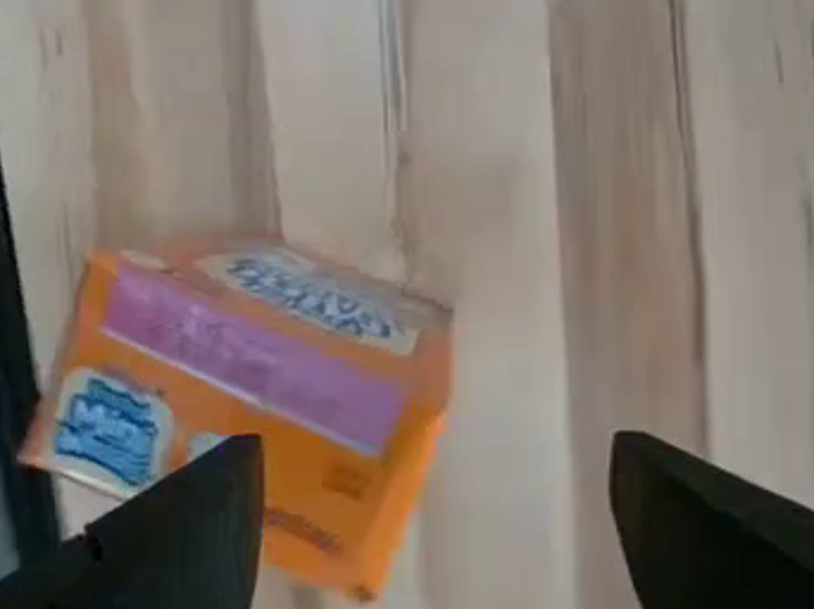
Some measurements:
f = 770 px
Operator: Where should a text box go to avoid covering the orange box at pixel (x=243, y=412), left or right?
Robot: Right.
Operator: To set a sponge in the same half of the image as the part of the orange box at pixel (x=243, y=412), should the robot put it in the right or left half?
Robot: Left.
